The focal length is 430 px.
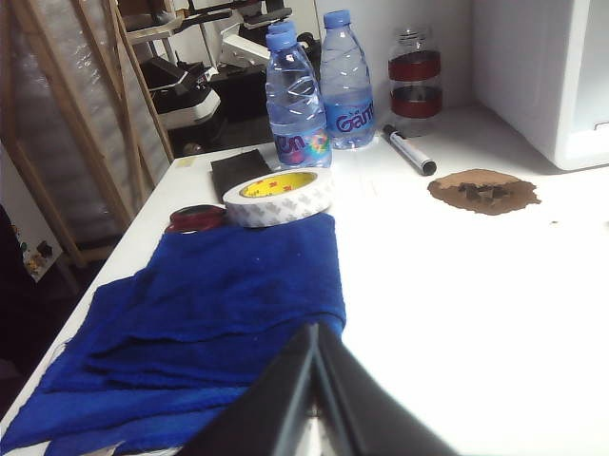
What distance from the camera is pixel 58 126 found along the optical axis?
1.277 m

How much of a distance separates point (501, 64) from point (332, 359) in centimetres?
54.7

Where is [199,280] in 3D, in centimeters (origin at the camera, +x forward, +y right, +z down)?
(37.7, -9.9, 4.5)

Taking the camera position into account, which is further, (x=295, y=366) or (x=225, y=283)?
(x=225, y=283)

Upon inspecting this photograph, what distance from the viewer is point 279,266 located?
0.371 metres

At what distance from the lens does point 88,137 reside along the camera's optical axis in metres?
1.272

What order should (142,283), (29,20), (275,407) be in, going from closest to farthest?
(275,407) < (142,283) < (29,20)

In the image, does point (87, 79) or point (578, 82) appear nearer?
point (578, 82)

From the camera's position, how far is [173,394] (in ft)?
1.001

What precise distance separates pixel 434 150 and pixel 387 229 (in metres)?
0.179

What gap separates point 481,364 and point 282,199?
0.226 meters

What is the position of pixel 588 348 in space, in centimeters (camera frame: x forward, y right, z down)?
(27.0, 17.2, 7.4)

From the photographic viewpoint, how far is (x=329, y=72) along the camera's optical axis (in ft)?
1.781

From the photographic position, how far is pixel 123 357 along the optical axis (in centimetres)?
33.1

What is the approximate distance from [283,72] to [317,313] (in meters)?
0.294

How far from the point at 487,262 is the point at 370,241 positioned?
103mm

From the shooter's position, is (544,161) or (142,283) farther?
(544,161)

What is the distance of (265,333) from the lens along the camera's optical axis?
1.039ft

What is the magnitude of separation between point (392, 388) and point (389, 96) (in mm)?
467

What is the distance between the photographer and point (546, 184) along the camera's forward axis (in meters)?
0.425

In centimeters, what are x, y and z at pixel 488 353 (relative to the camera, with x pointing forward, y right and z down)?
(28.0, 11.4, 8.1)

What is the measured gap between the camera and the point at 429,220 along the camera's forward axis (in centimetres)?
41.2

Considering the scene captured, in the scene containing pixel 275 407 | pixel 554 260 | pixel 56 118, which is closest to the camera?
pixel 275 407
